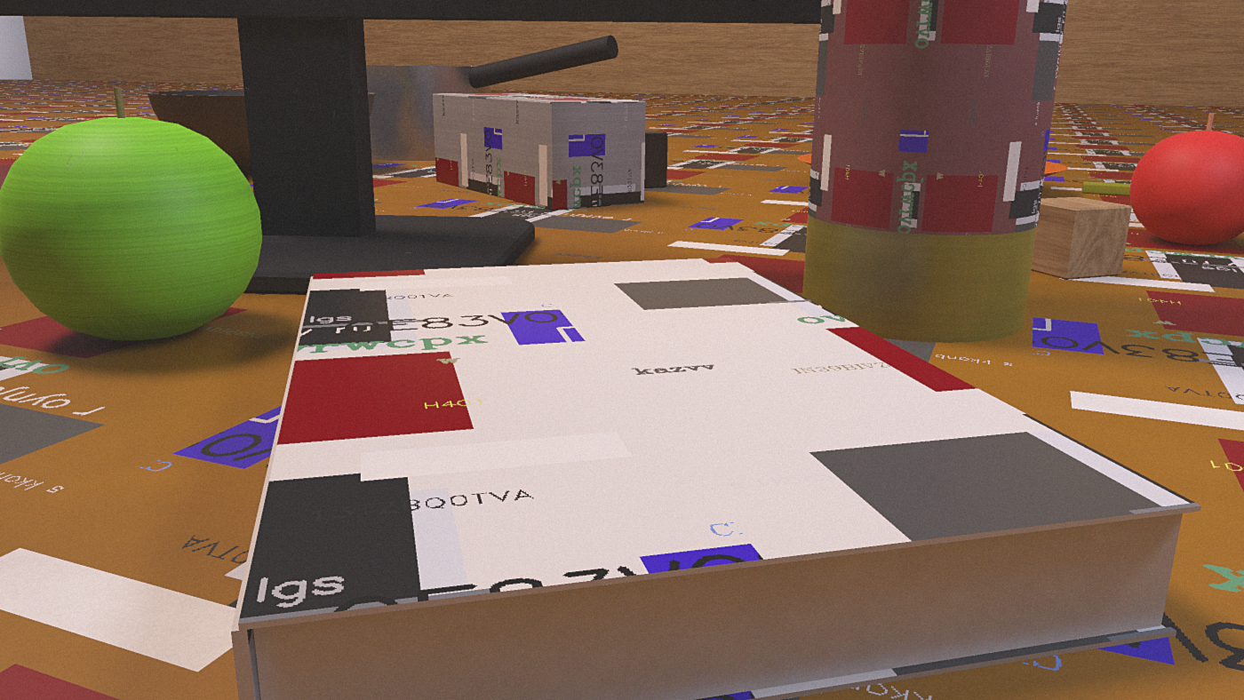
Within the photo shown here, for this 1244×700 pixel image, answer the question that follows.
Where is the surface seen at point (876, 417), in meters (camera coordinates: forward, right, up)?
(0.204, 0.054, -0.014)

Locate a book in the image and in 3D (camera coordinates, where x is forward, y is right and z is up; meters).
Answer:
(663,499), at (0.165, 0.007, -0.026)

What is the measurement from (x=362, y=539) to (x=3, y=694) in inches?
2.47

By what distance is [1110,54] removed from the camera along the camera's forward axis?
307.3cm

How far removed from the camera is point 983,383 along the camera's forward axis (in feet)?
1.017

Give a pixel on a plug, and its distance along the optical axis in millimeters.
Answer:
(1105,188), 791 millimeters

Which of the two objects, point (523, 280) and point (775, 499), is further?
point (523, 280)

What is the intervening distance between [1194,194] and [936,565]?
1.563 feet

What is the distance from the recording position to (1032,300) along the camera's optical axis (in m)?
0.423

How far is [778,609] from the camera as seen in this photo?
0.151 m

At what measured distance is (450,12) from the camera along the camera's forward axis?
1.497ft

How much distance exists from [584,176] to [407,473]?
0.522 meters

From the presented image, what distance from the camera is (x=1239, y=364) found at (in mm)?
333

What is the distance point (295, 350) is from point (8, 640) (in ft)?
0.329

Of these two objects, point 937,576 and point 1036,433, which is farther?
point 1036,433

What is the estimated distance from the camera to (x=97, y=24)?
15.323ft

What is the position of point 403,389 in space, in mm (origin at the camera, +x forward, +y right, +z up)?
(219, -50, -9)

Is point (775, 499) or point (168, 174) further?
point (168, 174)

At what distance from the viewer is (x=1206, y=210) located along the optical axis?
533 mm
